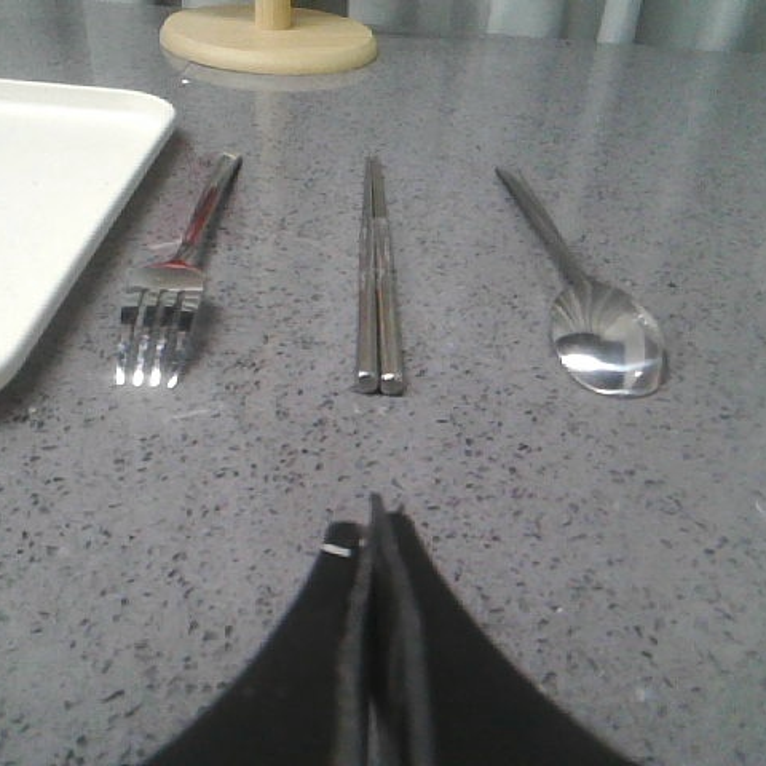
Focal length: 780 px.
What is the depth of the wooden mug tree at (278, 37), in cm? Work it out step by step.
Physical span ≈ 14.1 cm
Edge pixels: (160, 37), (372, 37)
Apparent span = 372 − 160 = 212 px
Depth = focal length × physical span / apparent span = 780 × 14.1 / 212 = 51.9 cm
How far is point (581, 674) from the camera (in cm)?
16.1
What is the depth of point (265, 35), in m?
0.52
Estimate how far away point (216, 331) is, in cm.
25.3
